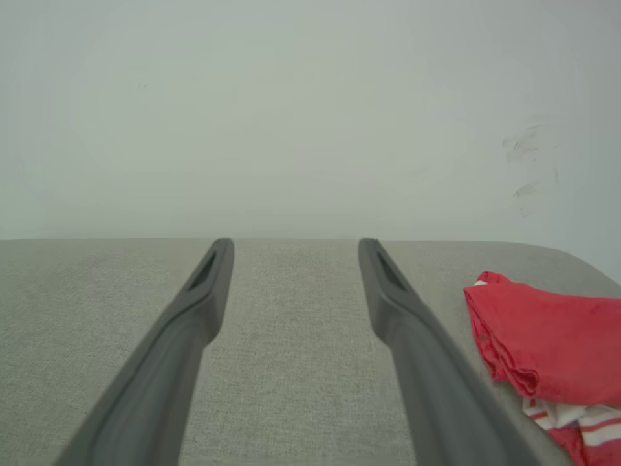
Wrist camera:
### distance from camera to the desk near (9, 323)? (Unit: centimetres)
31.3 cm

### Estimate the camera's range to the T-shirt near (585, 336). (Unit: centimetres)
26.0 cm

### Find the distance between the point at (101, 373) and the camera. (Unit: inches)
10.2 in

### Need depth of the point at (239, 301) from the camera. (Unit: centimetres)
34.2 cm

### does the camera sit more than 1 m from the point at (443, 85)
No

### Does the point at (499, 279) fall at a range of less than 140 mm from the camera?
No

